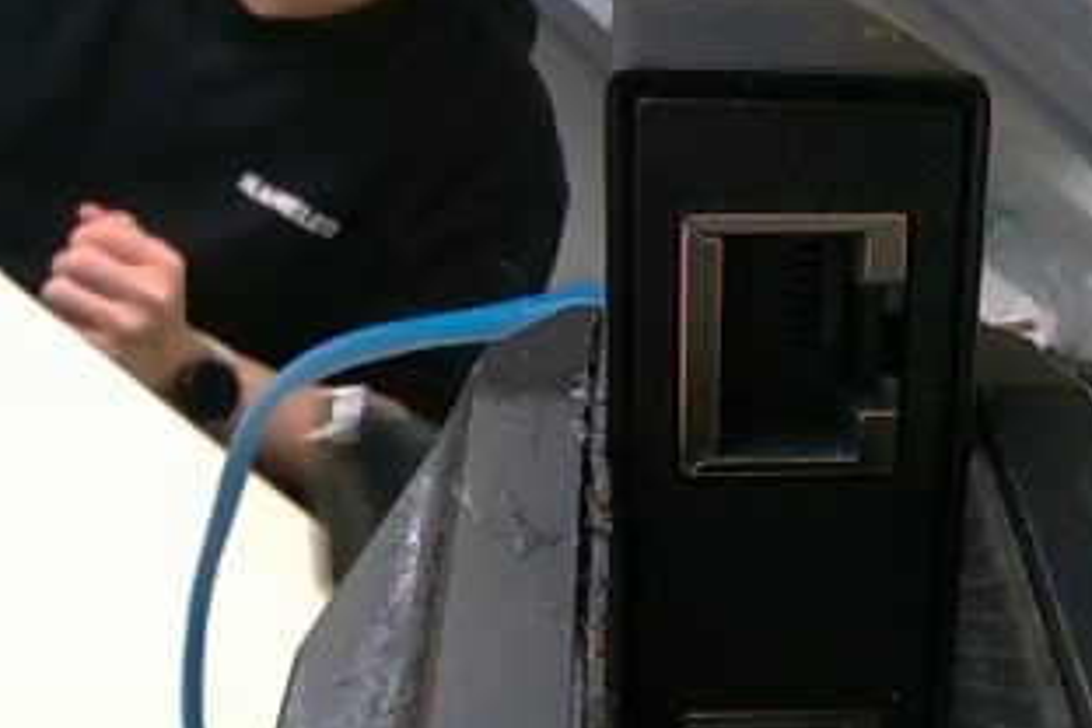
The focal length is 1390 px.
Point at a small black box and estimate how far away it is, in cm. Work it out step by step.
Pixel: (796, 152)
Edge pixels: (614, 507), (960, 507)
Apparent size = 960 - 614 = 346 px
True size: about 1.9 cm
Distance from the camera = focal length * true size / apparent size = 1390 * 1.9 / 346 = 7.6 cm
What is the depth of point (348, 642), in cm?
6.8
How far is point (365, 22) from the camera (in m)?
0.948
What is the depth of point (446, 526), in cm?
7.2
